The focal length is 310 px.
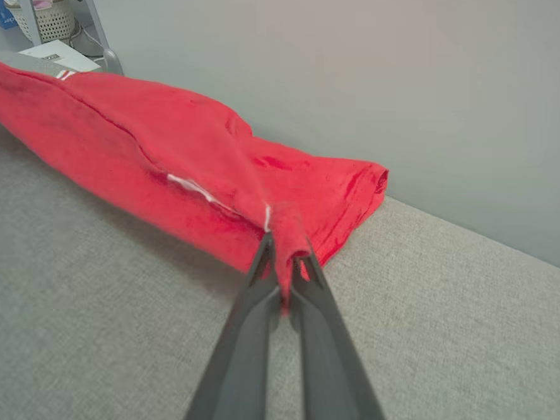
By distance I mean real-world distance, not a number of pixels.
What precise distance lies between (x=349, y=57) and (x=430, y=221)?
238 millimetres

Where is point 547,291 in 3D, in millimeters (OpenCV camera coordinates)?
(215, 66, 247)

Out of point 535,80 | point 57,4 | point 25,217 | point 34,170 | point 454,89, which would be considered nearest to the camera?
point 25,217

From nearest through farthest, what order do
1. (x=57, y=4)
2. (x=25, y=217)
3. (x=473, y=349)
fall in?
(x=473, y=349), (x=25, y=217), (x=57, y=4)

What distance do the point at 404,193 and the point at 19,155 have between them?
0.484 meters

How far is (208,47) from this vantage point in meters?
0.517

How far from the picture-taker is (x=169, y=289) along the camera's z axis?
210 mm

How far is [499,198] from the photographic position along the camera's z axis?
16.05 inches

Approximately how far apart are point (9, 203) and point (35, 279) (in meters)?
0.086

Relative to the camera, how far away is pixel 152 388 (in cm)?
17.2

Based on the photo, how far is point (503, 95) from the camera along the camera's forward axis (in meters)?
0.333

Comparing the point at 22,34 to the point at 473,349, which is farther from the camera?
the point at 22,34

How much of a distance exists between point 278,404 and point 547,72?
380mm

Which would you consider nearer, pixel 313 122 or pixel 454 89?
pixel 454 89

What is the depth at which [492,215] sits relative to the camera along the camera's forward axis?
428 millimetres

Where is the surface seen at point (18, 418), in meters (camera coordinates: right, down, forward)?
(-0.142, 0.113, 0.157)

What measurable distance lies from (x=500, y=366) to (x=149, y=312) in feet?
0.759

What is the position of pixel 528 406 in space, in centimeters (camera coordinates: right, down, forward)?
(15.2, 12.0, 18.5)

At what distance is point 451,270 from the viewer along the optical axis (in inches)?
9.82

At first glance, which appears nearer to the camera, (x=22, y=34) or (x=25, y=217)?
(x=25, y=217)

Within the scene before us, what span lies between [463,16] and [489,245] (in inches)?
8.93

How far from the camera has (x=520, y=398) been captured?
7.36 inches

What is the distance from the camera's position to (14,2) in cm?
114.9
